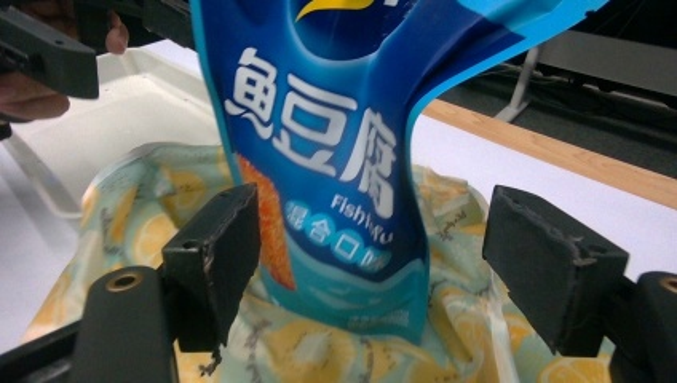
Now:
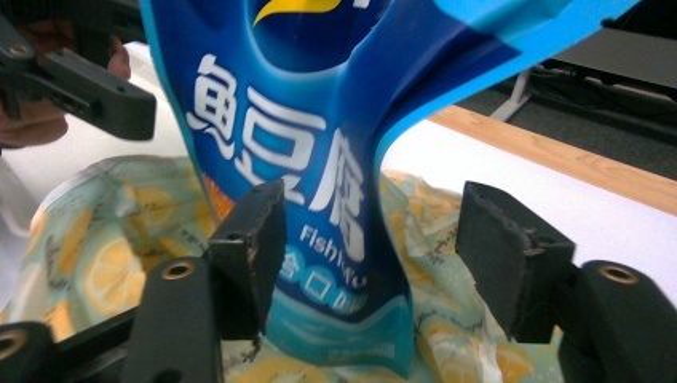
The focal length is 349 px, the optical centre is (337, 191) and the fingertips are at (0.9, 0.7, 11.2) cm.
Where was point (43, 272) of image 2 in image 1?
[100, 238]
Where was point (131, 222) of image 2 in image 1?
[166, 203]
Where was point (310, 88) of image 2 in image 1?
[344, 74]
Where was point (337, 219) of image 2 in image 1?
[366, 186]
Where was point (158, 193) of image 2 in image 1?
[192, 176]
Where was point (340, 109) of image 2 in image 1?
[371, 91]
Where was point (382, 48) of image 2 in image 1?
[410, 37]
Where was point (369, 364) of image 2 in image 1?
[384, 333]
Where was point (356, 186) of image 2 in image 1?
[389, 150]
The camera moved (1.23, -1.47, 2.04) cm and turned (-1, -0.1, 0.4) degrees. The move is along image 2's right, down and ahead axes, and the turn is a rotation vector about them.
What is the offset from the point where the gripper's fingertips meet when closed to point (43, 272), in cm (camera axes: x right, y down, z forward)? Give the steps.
Same point in image 1: (100, 238)
Lens distortion: small
With the camera's turn undone = (100, 238) rotated by (1, 0.1, -0.4) degrees = (102, 233)
Parallax in x = 102 - 43 = 59 px
Pixels from centre = 102 - 337 = -235 px
Depth = (focal length * move right - pixels from centre * move ahead) / parallax = (349 * 1.23 - (-235) * 2.04) / 59 = (429.27 - (-479.4)) / 59 = 908.67 / 59 = 15.4 cm
Right of the camera = (x - centre x) * depth / focal length = (43 - 337) * 15.4 / 349 = -13.0 cm
Down from the camera = (y - centre y) * depth / focal length = (272 - 191) * 15.4 / 349 = 3.6 cm
From the fingertips = (right, down, depth) - fingertips = (-13.0, 3.6, 15.4) - (0.9, 0.7, 11.2) = (-13.9, 2.9, 4.2) cm
Would the fingertips close on that exact spot? no
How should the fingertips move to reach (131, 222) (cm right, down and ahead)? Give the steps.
Same point in image 1: (166, 203)
Lens distortion: small
With the camera's turn undone = (166, 203) rotated by (1, 0.1, -0.4) degrees = (167, 198)
Parallax in x = 167 - 131 = 36 px
Pixels from centre = 167 - 337 = -170 px
Depth = (focal length * move right - pixels from centre * move ahead) / parallax = (349 * 1.23 - (-170) * 2.04) / 36 = (429.27 - (-346.8)) / 36 = 776.07 / 36 = 21.6 cm
Right of the camera: about -12.9 cm
Down from the camera: about 2.0 cm
From the fingertips = (right, down, depth) - fingertips = (-12.9, 2.0, 21.6) - (0.9, 0.7, 11.2) = (-13.8, 1.3, 10.4) cm
Would the fingertips close on that exact spot? no
